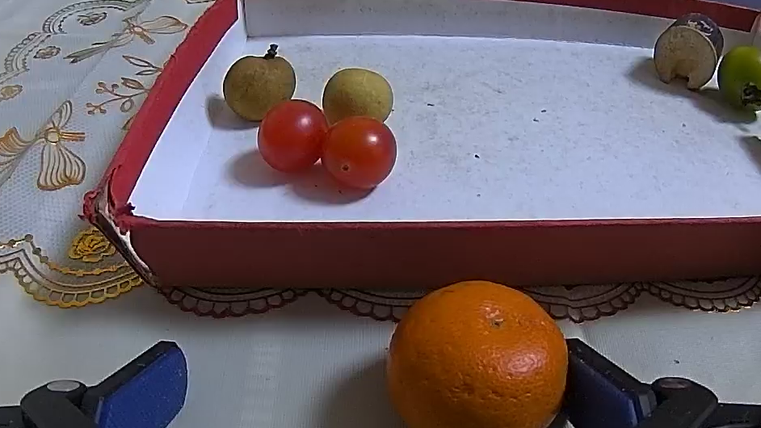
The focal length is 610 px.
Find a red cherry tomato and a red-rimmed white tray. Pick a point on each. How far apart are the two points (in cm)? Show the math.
Red cherry tomato: at (359, 150), depth ≈ 20.3 cm
Red-rimmed white tray: at (548, 161), depth ≈ 23.1 cm
Difference in the image plane ≈ 7.4 cm
Depth difference = 23.1 − 20.3 = 2.8 cm
Straight-line distance = √(difference in the image plane² + depth difference²) = √(7.4² + 2.8²) = 7.9 cm
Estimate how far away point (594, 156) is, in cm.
23.3
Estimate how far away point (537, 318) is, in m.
0.127
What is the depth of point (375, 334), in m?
0.167
